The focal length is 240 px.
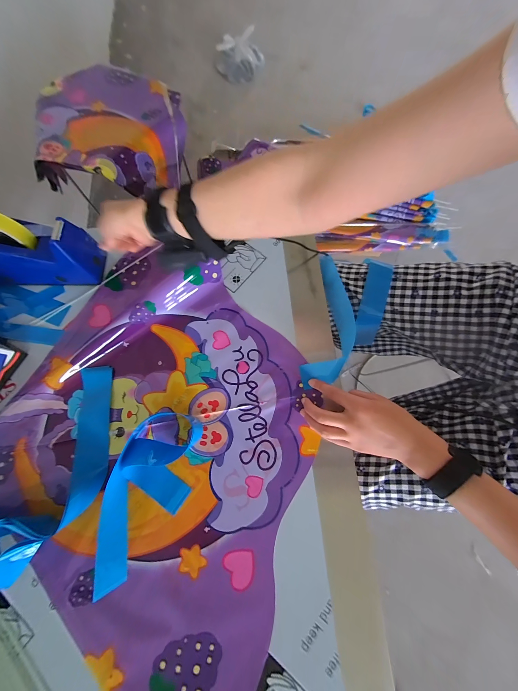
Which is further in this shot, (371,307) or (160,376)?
(371,307)

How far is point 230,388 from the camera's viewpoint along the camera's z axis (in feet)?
1.260

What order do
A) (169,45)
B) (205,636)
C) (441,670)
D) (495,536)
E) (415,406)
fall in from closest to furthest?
(495,536) → (205,636) → (415,406) → (441,670) → (169,45)

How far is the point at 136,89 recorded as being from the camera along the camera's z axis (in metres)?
0.604

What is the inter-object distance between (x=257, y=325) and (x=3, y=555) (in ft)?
1.441

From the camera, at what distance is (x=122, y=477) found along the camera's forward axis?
33.4 centimetres

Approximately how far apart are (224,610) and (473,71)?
560 millimetres

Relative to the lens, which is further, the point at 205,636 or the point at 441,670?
the point at 441,670

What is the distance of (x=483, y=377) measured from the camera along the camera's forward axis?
365 millimetres

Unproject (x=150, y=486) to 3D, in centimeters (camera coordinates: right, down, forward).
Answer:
(-15.3, 20.0, 34.1)

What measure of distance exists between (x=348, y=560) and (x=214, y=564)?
658 millimetres

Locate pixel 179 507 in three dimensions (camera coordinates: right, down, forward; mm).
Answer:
(-111, 224, 334)

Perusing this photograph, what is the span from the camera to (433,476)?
28.5cm

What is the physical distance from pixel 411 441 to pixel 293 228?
0.290 m

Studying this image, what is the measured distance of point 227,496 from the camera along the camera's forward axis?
34.7 centimetres

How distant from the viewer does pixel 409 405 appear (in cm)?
41.8

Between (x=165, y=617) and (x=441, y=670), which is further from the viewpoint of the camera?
(x=441, y=670)

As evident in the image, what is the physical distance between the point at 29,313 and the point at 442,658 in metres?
1.400

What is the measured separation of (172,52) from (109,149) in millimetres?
1617

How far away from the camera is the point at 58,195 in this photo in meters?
0.709

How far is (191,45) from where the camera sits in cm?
145.3

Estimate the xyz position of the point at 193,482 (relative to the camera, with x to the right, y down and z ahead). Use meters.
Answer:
(-0.094, 0.198, 0.348)

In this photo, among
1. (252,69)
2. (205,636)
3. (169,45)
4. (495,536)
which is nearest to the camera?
(495,536)
